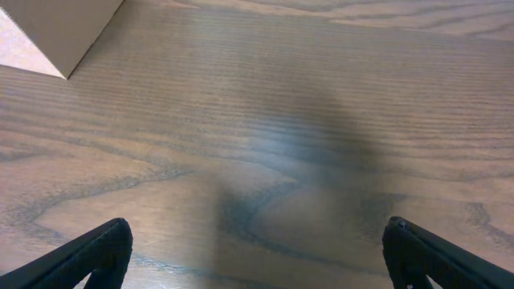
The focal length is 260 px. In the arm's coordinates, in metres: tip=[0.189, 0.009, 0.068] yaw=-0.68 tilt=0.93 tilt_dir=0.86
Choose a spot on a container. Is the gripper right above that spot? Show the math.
Container: pixel (55, 32)
Spot straight below the gripper: (250, 258)
Error right in the image: about -0.155 m
Error up in the image: about 0.157 m
Image right, in the arm's axes = (cos(yaw), sin(yaw)) = (cos(-0.68), sin(-0.68)) = (0.778, -0.629)
Image up, in the arm's axes = (-sin(yaw), cos(yaw)) = (0.629, 0.778)
Move = error right * image right + error up * image up = -0.155 * (0.778, -0.629) + 0.157 * (0.629, 0.778) = (-0.022, 0.220) m
Target = tip + move = (0.189, 0.009) + (-0.022, 0.220) = (0.167, 0.229) m
Distance to move = sqrt((-0.022)^2 + 0.220^2) = 0.221 m
Lined up (within 0.02 m)? 0.221 >= 0.02, so no
